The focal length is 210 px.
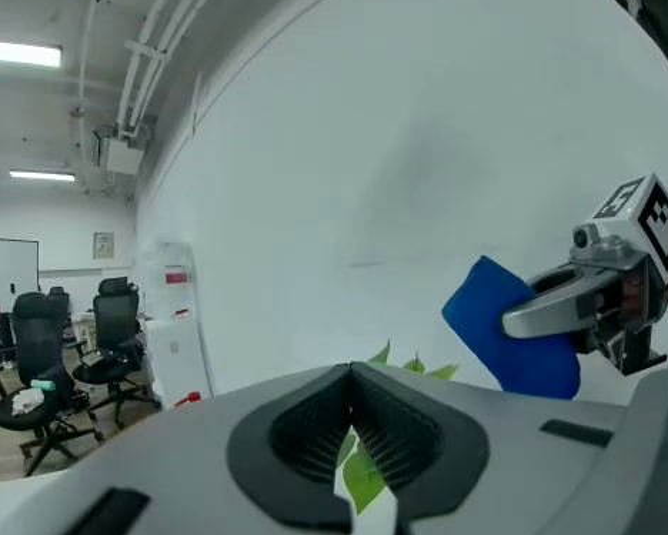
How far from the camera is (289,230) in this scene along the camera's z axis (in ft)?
2.066

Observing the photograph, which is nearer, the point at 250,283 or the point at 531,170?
the point at 531,170

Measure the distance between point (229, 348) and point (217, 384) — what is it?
0.344 meters

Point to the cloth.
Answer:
(501, 327)

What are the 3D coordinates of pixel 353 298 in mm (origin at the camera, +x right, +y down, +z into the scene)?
(45, 74, 499)

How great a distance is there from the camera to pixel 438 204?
37.4 cm

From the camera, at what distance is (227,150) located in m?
0.893

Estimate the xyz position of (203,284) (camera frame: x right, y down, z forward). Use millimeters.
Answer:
(-705, 94, 1070)

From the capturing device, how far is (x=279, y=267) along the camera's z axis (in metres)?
0.662

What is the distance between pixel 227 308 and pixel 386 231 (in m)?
0.784

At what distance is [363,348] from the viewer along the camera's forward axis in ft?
1.589

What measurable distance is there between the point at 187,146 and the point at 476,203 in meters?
1.856

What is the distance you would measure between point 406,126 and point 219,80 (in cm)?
141.4

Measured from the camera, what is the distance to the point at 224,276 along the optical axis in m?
0.902

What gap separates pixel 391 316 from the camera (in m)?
0.440

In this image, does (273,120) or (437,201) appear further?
(273,120)

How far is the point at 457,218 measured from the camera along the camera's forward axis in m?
0.355

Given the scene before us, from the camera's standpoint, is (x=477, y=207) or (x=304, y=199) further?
(x=304, y=199)
